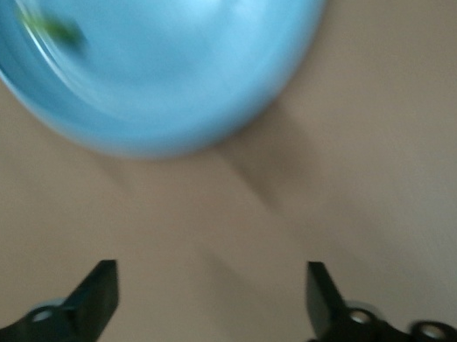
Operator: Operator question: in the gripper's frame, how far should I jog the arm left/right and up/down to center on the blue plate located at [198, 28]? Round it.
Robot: It's 1 centimeter to the left and 13 centimeters up.
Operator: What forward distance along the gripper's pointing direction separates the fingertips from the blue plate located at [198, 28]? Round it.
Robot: Roughly 4 centimeters ahead of the tips.
